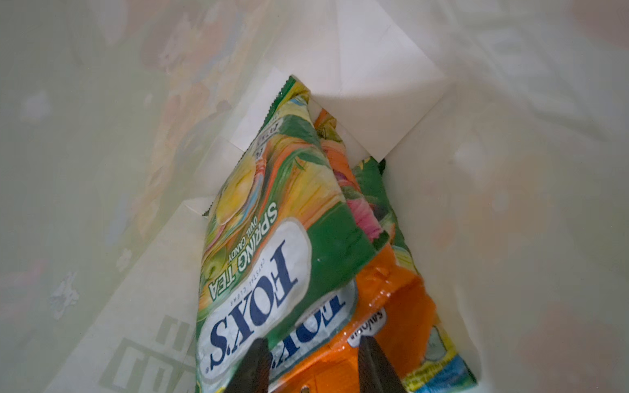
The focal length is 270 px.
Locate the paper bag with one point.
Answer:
(380, 52)

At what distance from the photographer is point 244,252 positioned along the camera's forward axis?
0.151 metres

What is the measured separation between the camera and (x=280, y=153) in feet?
0.519

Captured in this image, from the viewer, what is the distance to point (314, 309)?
116 mm

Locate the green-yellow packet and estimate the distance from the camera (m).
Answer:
[274,229], 0.138 m

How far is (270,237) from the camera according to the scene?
138 millimetres

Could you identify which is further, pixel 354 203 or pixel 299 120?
pixel 299 120

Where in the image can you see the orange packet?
(392, 314)

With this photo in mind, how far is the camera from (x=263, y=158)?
170 mm

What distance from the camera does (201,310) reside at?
0.533 ft

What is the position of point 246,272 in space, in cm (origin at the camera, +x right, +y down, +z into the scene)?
(-3.6, 3.8, 14.4)

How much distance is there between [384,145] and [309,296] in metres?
0.124

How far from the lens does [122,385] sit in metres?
0.140

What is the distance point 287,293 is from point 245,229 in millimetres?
51

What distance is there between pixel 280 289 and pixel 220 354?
0.172 feet

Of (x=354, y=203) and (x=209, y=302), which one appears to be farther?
(x=209, y=302)

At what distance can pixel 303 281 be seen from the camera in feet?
0.389

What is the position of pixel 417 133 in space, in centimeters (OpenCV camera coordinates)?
(7.1, -3.9, 18.8)

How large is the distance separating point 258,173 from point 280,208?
0.039 m
